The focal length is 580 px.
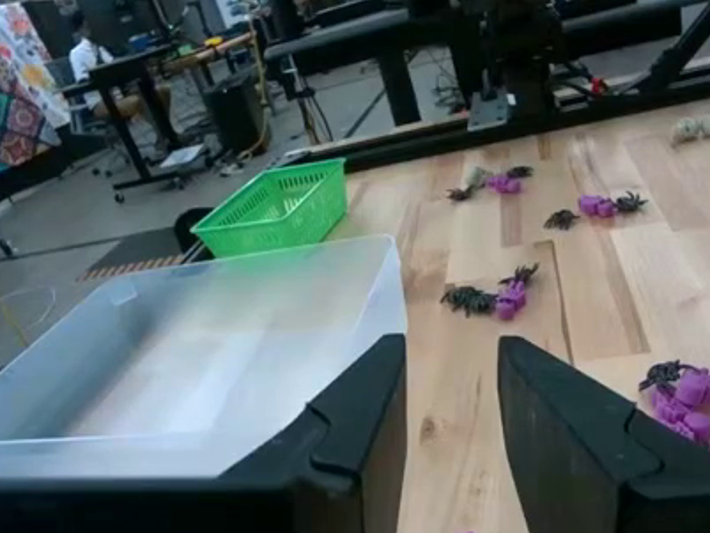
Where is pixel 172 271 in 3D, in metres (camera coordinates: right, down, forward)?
(-0.142, 0.004, 0.463)

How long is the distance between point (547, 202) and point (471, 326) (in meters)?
0.188

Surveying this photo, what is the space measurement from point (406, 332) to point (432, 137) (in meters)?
0.397

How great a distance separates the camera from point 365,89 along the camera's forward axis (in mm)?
4600

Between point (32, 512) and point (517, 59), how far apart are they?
0.710m

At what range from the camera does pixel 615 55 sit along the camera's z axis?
949 millimetres

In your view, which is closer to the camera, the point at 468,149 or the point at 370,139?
the point at 468,149

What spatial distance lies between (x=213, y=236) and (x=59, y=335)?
0.170 m

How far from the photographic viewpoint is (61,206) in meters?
4.944

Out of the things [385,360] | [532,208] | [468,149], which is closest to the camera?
[385,360]

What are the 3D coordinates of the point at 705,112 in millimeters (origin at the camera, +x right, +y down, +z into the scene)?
(381, -167, 589)

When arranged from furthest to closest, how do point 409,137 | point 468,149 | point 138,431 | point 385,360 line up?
point 409,137
point 468,149
point 138,431
point 385,360

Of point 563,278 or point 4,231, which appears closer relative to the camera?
point 563,278

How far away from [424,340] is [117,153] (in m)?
5.905

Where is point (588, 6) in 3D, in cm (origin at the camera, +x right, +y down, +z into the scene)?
(38.7, -43.1, 91.2)

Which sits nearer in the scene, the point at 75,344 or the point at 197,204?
the point at 75,344

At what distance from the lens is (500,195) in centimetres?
56.3

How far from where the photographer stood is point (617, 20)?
0.885 metres

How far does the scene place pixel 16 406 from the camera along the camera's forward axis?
399 mm

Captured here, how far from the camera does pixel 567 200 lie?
50.7 cm

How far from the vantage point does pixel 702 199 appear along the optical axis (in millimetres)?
438

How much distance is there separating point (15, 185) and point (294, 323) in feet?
19.615

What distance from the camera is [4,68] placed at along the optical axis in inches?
215.43
